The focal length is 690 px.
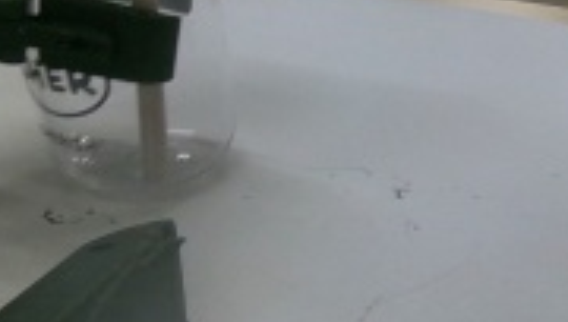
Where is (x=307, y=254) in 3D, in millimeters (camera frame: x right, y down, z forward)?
(9, 32, 235)

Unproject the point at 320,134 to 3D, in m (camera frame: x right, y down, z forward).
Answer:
(0.017, -0.012, 0.315)

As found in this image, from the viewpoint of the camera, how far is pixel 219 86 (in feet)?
0.893

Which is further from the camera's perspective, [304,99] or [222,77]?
[304,99]

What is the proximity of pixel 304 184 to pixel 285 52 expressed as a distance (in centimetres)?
15.4

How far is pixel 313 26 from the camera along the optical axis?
0.446 metres

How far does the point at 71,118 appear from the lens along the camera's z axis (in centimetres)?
27.1

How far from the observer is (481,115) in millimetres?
315

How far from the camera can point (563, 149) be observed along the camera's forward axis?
0.276 m

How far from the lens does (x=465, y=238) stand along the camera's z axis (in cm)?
23.0

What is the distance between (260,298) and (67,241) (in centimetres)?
8.2

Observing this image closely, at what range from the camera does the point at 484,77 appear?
35.2 centimetres

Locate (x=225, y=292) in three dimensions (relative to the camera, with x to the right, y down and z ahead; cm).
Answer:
(-1.8, 4.2, 22.3)

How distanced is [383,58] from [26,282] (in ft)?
0.735

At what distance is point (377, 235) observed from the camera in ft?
0.787

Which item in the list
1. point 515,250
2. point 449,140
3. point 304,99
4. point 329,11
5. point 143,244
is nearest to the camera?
point 143,244

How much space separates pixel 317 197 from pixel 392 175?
33mm

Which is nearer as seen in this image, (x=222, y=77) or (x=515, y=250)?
(x=515, y=250)

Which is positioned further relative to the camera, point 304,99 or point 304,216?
point 304,99

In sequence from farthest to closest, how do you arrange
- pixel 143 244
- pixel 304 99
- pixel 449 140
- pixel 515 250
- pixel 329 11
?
pixel 329 11 → pixel 304 99 → pixel 449 140 → pixel 515 250 → pixel 143 244

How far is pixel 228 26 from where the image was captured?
0.465 metres

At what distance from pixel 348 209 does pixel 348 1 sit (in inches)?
10.60

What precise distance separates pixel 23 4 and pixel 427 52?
0.235m
